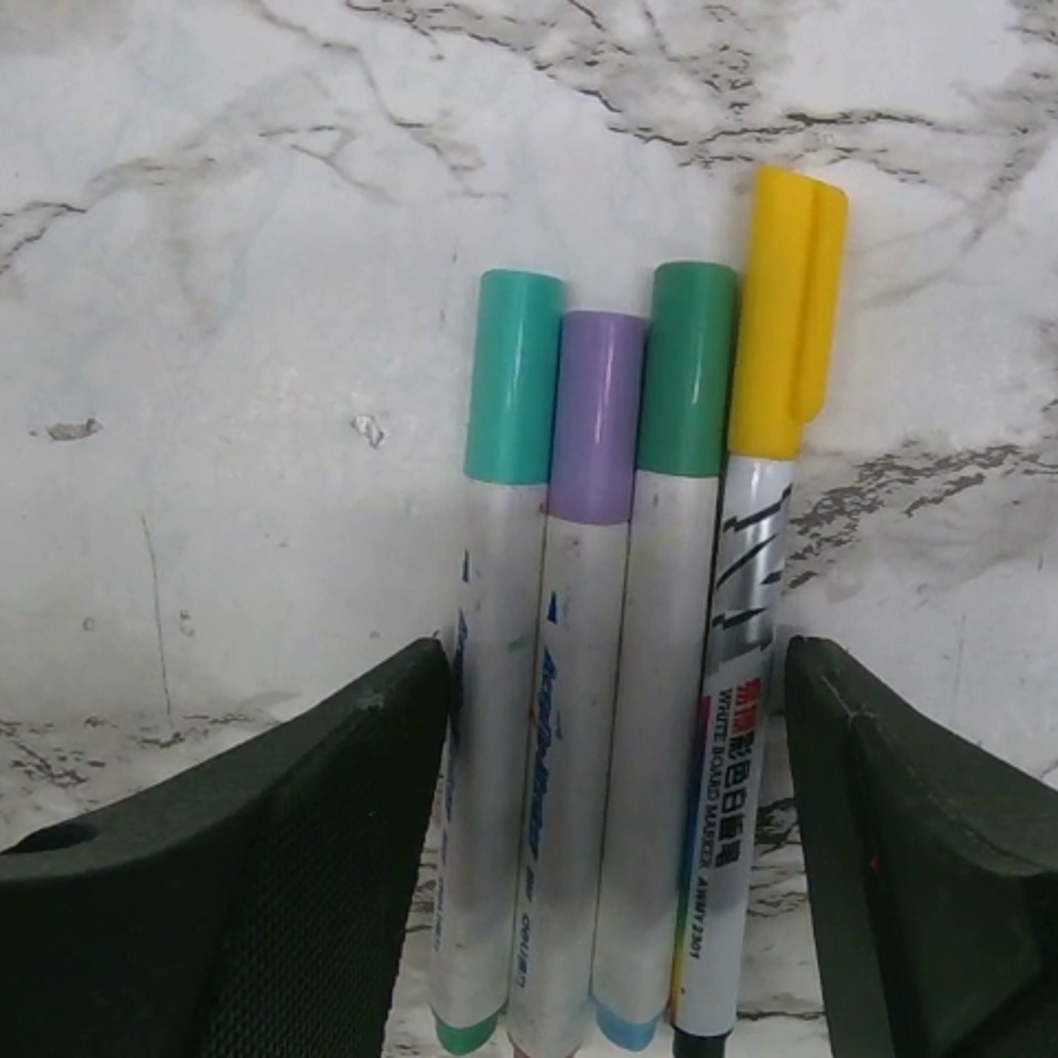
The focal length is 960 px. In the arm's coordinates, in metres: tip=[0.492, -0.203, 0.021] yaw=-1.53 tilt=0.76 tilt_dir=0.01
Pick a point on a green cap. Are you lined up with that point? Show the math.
Green cap: pixel (688, 371)
Where the gripper would land, going straight down: (616, 659)
Offset right in the picture: about 0.011 m
Offset up in the picture: about 0.044 m
Picture right, in the arm's axes = (cos(yaw), sin(yaw)) = (cos(-1.53), sin(-1.53)) = (0.041, -0.999)
Picture up, in the arm's axes = (-sin(yaw), cos(yaw)) = (0.999, 0.041)
Move = offset right * picture right + offset up * picture up = 0.011 * (0.041, -0.999) + 0.044 * (0.999, 0.041) = (0.044, -0.009) m
New position = tip + move = (0.492, -0.203) + (0.044, -0.009) = (0.536, -0.212) m
Distance to move = sqrt(0.044^2 + (-0.009)^2) = 0.045 m
Lined up (within 0.02 m)? 0.045 >= 0.02, so no
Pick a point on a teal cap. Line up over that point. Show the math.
Teal cap: pixel (514, 373)
Where the gripper would land, going straight down: (616, 659)
Offset right in the picture: about -0.014 m
Offset up in the picture: about 0.044 m
Picture right, in the arm's axes = (cos(yaw), sin(yaw)) = (cos(-1.53), sin(-1.53)) = (0.041, -0.999)
Picture up, in the arm's axes = (-sin(yaw), cos(yaw)) = (0.999, 0.041)
Move = offset right * picture right + offset up * picture up = -0.014 * (0.041, -0.999) + 0.044 * (0.999, 0.041) = (0.043, 0.016) m
New position = tip + move = (0.492, -0.203) + (0.043, 0.016) = (0.535, -0.187) m
Distance to move = sqrt(0.043^2 + 0.016^2) = 0.046 m
Lined up before the move (within 0.02 m)? 0.046 >= 0.02, so no
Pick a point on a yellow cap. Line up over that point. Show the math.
Yellow cap: pixel (787, 311)
Where the gripper would land, going straight down: (616, 659)
Offset right in the picture: about 0.025 m
Offset up in the picture: about 0.051 m
Picture right, in the arm's axes = (cos(yaw), sin(yaw)) = (cos(-1.53), sin(-1.53)) = (0.041, -0.999)
Picture up, in the arm's axes = (-sin(yaw), cos(yaw)) = (0.999, 0.041)
Move = offset right * picture right + offset up * picture up = 0.025 * (0.041, -0.999) + 0.051 * (0.999, 0.041) = (0.052, -0.023) m
New position = tip + move = (0.492, -0.203) + (0.052, -0.023) = (0.544, -0.226) m
Distance to move = sqrt(0.052^2 + (-0.023)^2) = 0.057 m
Lined up before the move (within 0.02 m)? 0.057 >= 0.02, so no
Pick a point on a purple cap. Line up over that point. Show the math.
Purple cap: pixel (596, 413)
Where the gripper would land, going straight down: (616, 659)
Offset right in the picture: about -0.002 m
Offset up in the picture: about 0.037 m
Picture right, in the arm's axes = (cos(yaw), sin(yaw)) = (cos(-1.53), sin(-1.53)) = (0.041, -0.999)
Picture up, in the arm's axes = (-sin(yaw), cos(yaw)) = (0.999, 0.041)
Move = offset right * picture right + offset up * picture up = -0.002 * (0.041, -0.999) + 0.037 * (0.999, 0.041) = (0.037, 0.004) m
New position = tip + move = (0.492, -0.203) + (0.037, 0.004) = (0.529, -0.199) m
Distance to move = sqrt(0.037^2 + 0.004^2) = 0.037 m
Lined up before the move (within 0.02 m)? 0.037 >= 0.02, so no
